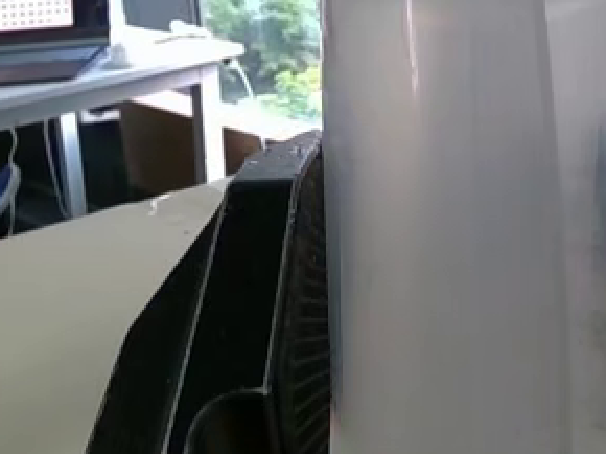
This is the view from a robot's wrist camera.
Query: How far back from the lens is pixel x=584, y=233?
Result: 0.078 m.
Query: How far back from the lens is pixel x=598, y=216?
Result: 0.079 m.
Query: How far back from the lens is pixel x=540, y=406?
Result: 0.082 m.
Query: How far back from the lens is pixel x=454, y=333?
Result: 0.082 m.
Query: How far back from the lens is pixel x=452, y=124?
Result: 0.078 m.
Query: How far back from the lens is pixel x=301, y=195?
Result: 0.082 m.
